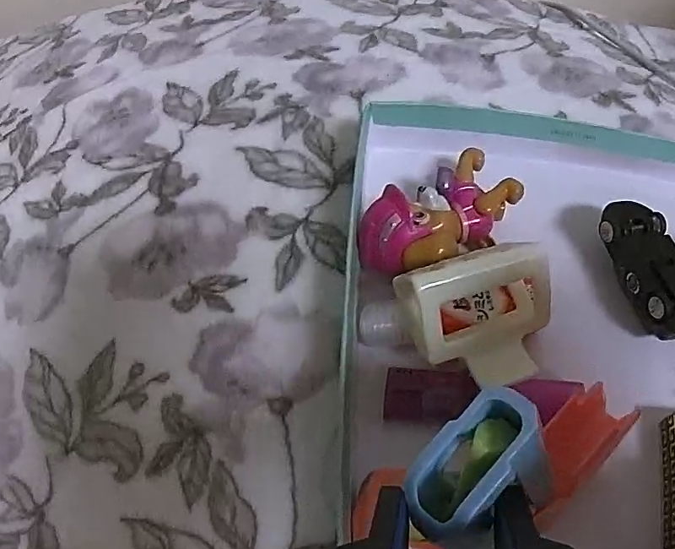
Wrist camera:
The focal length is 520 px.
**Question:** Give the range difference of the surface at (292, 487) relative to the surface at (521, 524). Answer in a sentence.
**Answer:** Along the viewing axis, the surface at (292, 487) lies beyond the surface at (521, 524) by 93 mm.

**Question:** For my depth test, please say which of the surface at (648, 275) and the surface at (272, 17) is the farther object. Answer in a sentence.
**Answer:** For the surface at (648, 275) versus the surface at (272, 17), the deeper object is the surface at (272, 17).

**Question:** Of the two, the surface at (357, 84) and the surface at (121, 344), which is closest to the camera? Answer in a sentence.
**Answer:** The nearer to the camera, of the surface at (357, 84) and the surface at (121, 344), is the surface at (121, 344).

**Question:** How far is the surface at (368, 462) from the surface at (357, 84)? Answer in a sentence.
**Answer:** Measured point to point, the surface at (368, 462) and the surface at (357, 84) are 231 mm apart.

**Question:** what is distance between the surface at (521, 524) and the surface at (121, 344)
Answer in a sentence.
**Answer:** The actual distance between the surface at (521, 524) and the surface at (121, 344) is close to 190 mm.

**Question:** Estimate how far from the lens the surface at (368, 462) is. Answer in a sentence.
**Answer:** The camera is separated from the surface at (368, 462) by 183 mm.

